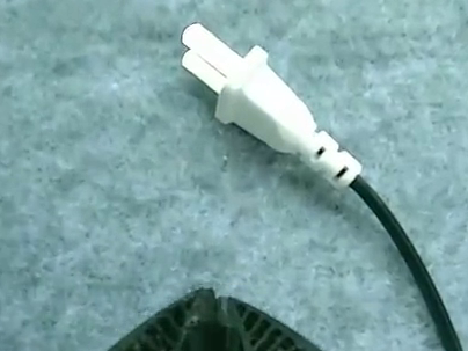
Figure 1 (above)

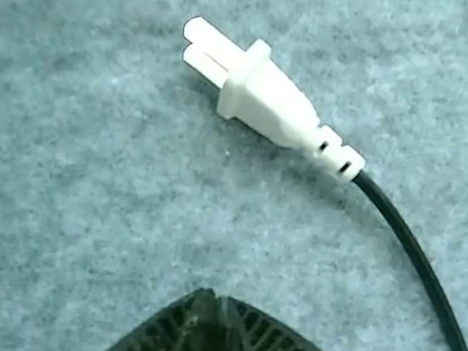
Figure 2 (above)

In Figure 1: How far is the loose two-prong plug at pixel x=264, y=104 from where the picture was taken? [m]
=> 0.122 metres
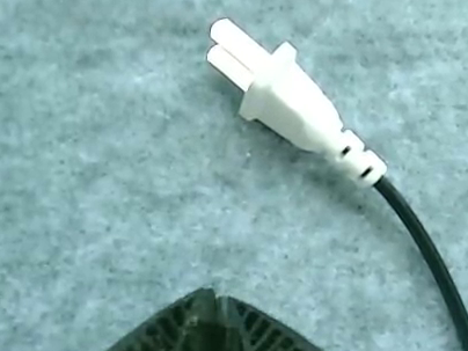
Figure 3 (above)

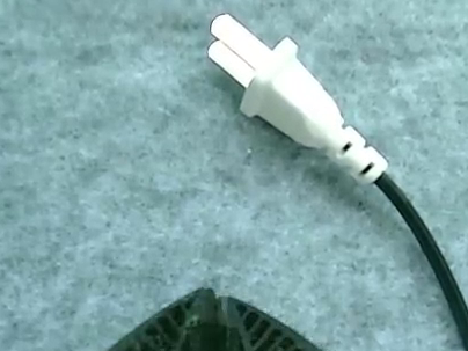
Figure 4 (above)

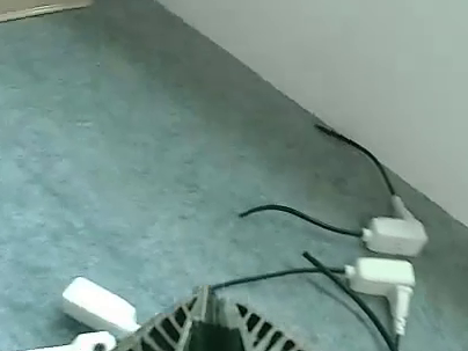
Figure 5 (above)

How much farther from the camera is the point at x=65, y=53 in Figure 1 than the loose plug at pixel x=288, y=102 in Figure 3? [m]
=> 0.022 metres
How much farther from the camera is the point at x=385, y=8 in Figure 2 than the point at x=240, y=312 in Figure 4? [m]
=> 0.037 metres
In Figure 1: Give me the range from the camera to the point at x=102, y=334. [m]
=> 0.128 metres
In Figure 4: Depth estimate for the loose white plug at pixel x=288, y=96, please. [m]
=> 0.121 metres
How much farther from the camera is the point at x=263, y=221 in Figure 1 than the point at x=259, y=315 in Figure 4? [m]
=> 0.028 metres
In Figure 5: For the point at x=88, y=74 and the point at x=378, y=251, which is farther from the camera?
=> The point at x=88, y=74
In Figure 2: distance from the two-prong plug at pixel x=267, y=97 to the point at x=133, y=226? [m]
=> 0.046 metres
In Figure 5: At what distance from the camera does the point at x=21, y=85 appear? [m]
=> 0.532 metres
